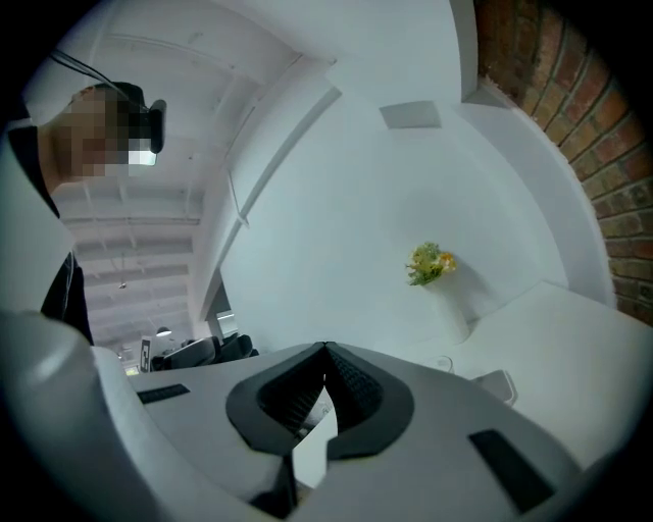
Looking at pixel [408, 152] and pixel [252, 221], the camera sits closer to pixel [408, 152].
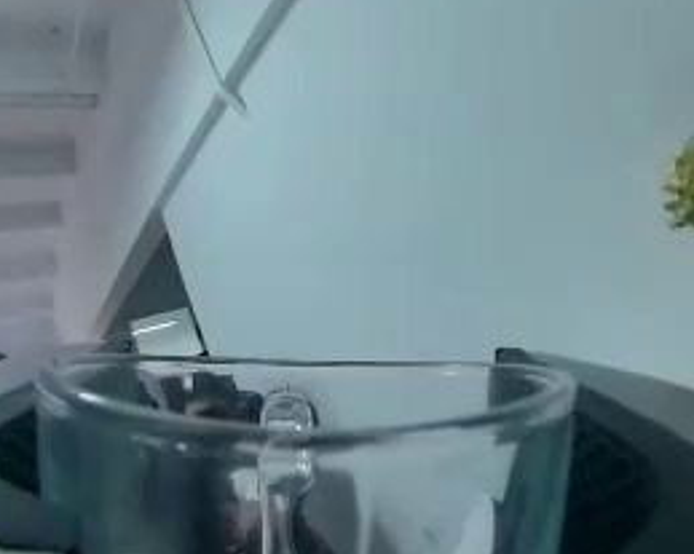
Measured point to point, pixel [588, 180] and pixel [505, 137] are 19 cm apart.
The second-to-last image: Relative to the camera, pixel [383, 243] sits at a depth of 62 cm.
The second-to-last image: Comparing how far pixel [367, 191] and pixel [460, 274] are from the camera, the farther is pixel [367, 191].
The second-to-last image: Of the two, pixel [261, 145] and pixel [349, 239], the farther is pixel [261, 145].
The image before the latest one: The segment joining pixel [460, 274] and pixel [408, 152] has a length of 52 cm.
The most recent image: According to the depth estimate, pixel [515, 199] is 82 cm from the camera.
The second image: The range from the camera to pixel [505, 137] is 80 cm.
